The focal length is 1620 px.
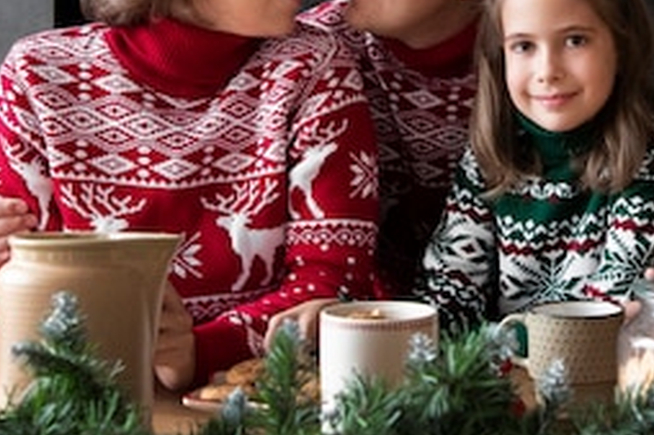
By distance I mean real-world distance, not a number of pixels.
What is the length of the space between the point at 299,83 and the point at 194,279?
250 mm

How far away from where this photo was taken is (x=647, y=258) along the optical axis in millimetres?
1717

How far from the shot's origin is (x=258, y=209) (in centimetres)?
181

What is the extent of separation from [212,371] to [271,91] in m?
0.42

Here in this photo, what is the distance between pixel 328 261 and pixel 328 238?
3 cm

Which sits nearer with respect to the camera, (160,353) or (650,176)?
(160,353)

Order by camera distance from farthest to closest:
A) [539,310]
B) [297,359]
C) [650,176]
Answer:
[650,176]
[539,310]
[297,359]

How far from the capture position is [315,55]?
187 centimetres

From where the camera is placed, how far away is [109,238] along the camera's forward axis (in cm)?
114

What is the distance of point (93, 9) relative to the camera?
1.92 metres

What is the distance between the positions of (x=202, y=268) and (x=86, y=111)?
22 centimetres

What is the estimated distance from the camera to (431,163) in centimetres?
204

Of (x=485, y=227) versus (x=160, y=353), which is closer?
(x=160, y=353)

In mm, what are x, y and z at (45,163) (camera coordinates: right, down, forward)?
(-315, -61, 1824)

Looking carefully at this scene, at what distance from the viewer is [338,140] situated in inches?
71.2

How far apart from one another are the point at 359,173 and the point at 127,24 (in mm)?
325

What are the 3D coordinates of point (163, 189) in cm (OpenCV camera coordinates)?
(-18, -3, 180)

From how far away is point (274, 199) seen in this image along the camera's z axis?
1.80 metres

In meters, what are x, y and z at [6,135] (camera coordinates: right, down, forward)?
(-0.36, -0.09, 1.81)

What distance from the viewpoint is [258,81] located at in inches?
72.8

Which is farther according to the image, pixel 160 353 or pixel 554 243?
pixel 554 243

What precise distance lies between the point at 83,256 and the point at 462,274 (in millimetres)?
788

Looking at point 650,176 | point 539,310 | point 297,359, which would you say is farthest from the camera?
point 650,176
